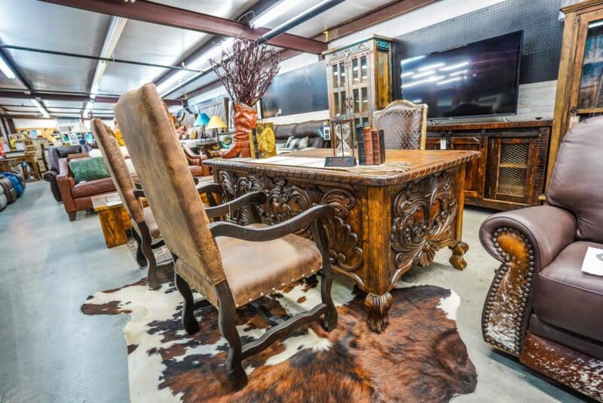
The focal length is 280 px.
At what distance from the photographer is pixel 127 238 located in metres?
3.09

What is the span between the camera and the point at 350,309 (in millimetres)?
1592

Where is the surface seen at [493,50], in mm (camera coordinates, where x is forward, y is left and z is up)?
(2930, -2005, 1579)

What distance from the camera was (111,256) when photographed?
8.76 feet

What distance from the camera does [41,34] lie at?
452 cm

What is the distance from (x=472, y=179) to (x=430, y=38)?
2.13 metres

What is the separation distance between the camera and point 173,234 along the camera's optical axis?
42.4 inches

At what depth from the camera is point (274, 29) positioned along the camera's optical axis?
4355mm

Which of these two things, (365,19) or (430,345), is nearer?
(430,345)

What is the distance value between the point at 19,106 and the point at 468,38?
50.7 feet

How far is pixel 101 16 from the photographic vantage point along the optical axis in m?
4.14

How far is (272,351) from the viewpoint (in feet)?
4.33

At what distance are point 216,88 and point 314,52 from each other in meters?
5.24

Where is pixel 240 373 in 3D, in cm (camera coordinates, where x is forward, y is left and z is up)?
(111, 24, -68)

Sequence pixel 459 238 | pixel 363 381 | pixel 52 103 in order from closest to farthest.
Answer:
pixel 363 381, pixel 459 238, pixel 52 103

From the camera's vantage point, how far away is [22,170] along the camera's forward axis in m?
9.54

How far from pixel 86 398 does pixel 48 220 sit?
4.23 m

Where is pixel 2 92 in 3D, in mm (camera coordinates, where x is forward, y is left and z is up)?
(8023, 8553, 3117)

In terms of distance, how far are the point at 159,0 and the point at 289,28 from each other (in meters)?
1.77

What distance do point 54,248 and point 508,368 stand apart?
3.93 meters

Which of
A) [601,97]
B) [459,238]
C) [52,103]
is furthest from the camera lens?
[52,103]

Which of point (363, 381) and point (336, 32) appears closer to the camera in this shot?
point (363, 381)

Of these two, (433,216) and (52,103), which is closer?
(433,216)
